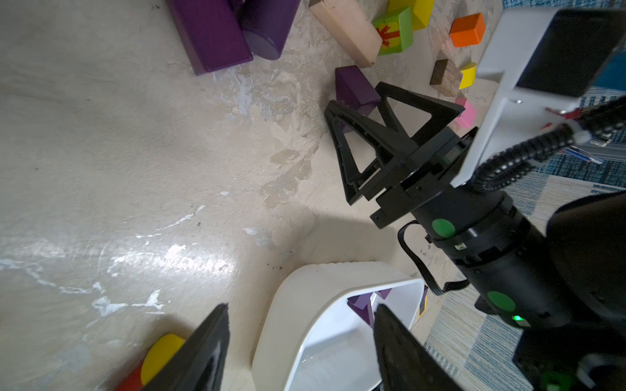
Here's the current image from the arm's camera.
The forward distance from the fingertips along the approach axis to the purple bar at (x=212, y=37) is 76 millimeters.
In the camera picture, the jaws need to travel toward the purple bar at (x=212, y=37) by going up.
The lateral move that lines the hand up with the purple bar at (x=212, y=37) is 48 millimeters left.
